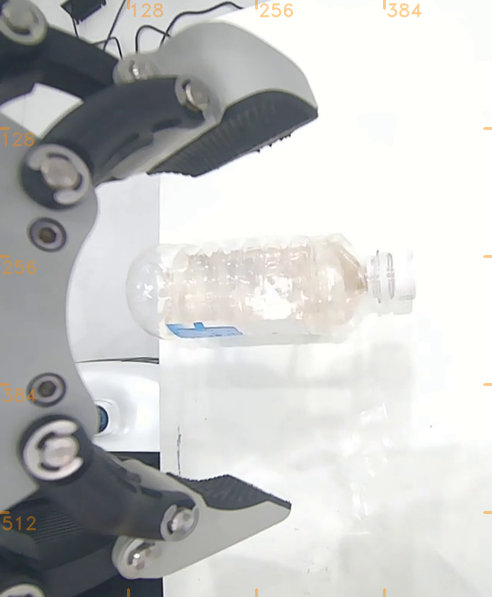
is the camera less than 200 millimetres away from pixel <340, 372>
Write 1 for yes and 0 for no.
0

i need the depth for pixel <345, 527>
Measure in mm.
233 millimetres

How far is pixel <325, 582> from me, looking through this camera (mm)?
234 millimetres

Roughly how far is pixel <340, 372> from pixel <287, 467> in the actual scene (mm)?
79 millimetres

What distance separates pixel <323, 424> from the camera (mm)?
246 millimetres

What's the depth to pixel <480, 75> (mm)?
227 millimetres

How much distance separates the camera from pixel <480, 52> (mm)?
228 millimetres

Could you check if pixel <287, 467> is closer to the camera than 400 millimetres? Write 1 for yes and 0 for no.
1

